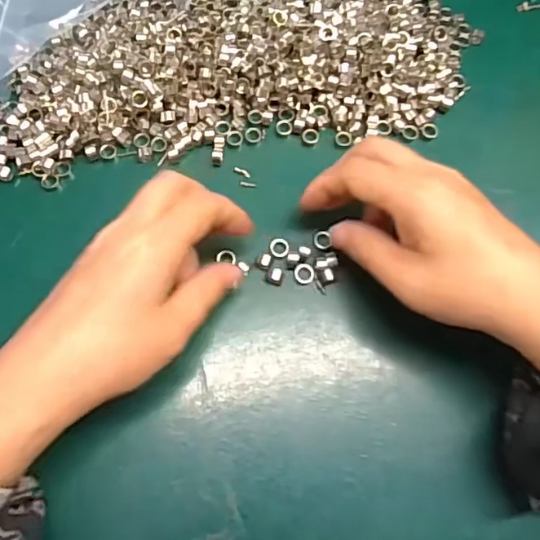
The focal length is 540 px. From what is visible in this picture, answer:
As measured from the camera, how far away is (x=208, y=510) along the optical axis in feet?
0.93

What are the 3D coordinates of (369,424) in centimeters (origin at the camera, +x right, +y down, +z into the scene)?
(4.8, 7.2, 29.3)

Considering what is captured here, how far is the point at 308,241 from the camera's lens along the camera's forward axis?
0.31 meters

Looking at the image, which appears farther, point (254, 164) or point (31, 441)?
point (254, 164)

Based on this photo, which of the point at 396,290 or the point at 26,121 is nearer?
the point at 396,290

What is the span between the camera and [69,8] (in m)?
0.35

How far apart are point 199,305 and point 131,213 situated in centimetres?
5.3

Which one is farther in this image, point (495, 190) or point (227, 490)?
point (495, 190)

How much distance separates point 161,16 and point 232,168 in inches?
4.89

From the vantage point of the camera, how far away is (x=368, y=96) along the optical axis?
1.096 feet

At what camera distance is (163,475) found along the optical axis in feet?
0.94

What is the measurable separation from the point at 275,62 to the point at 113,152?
4.60 inches

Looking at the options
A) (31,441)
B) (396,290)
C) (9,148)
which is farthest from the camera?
(9,148)

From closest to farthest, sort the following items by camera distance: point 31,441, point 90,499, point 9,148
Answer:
point 31,441
point 90,499
point 9,148

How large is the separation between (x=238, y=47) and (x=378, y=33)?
0.306 feet

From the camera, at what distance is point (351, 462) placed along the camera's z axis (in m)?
0.29

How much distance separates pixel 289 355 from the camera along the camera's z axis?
0.30 meters

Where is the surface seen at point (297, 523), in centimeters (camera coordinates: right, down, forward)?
(1.2, 11.2, 28.3)

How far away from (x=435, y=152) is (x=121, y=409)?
0.24m

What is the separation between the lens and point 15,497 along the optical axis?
254 millimetres

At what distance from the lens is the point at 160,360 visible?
0.24 meters

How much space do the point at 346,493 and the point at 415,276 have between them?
0.11m

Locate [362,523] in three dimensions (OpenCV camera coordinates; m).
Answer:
(0.042, 0.112, 0.283)
